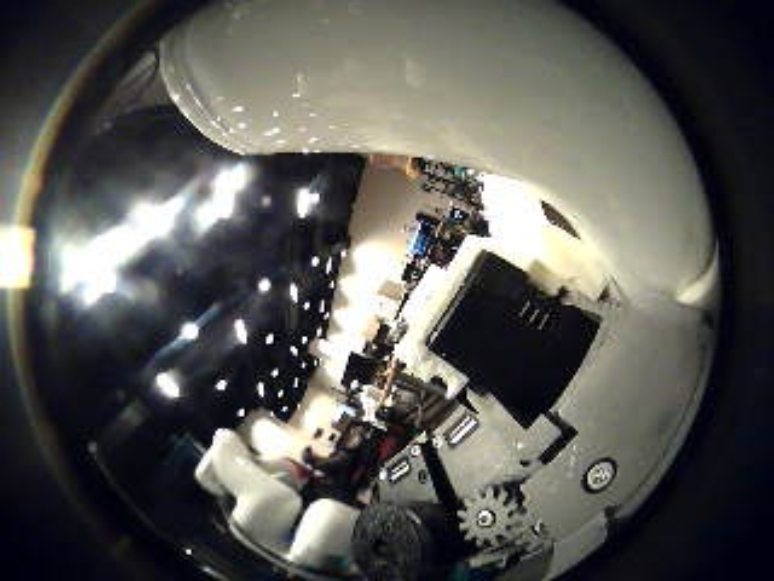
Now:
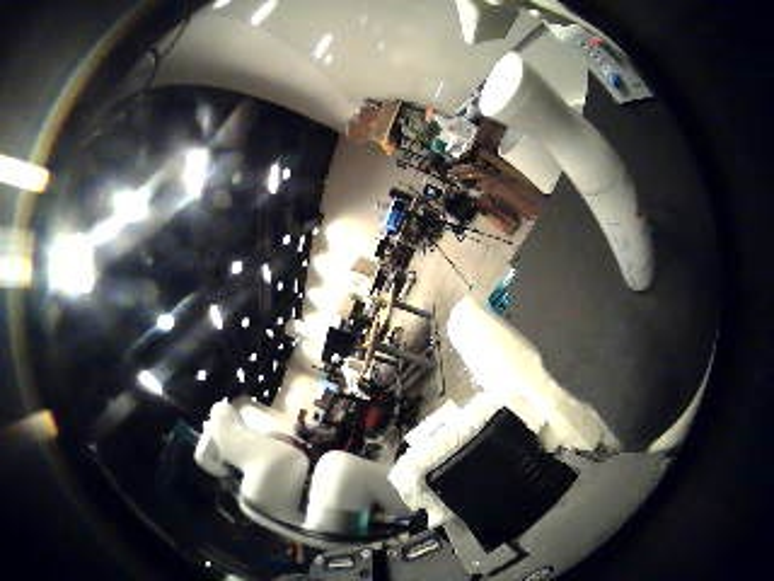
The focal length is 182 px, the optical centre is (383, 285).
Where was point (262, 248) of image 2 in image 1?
[290, 267]
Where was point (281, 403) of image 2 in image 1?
[299, 420]
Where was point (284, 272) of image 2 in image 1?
[311, 292]
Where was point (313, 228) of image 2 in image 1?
[341, 251]
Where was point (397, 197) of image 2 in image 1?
[424, 220]
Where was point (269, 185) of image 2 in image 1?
[298, 206]
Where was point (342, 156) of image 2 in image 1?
[369, 180]
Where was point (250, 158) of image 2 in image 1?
[279, 179]
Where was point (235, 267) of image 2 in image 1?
[263, 284]
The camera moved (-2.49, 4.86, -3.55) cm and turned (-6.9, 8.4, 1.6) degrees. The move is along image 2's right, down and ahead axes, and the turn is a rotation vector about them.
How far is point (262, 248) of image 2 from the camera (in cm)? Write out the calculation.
In image 1: (290, 267)
Lens distortion: too large to triangulate
Depth ~ 389.0 cm
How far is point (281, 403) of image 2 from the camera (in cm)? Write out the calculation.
In image 1: (299, 420)
Lens distortion: too large to triangulate
Depth ~ 536.7 cm
